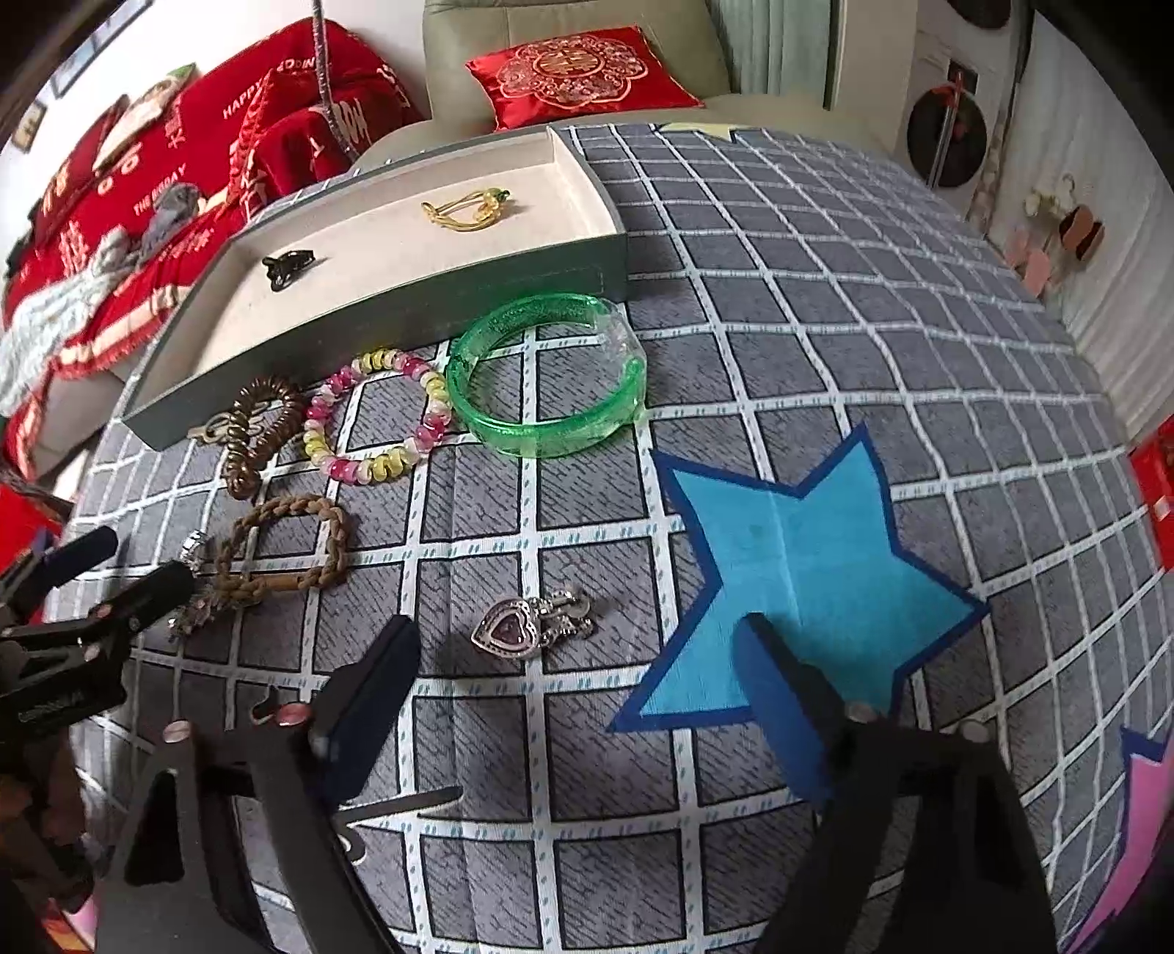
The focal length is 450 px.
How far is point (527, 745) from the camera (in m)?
0.110
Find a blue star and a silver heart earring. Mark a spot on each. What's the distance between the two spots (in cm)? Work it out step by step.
Blue star: pixel (813, 555), depth ≈ 12.6 cm
Silver heart earring: pixel (519, 627), depth ≈ 12.6 cm
Offset in the image plane ≈ 9.2 cm
Depth offset = 12.6 − 12.6 = 0.0 cm
Straight-line distance = √(offset in the image plane² + depth offset²) = √(9.2² + 0.0²) = 9.2 cm
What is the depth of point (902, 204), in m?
0.245
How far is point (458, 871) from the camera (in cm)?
9.3
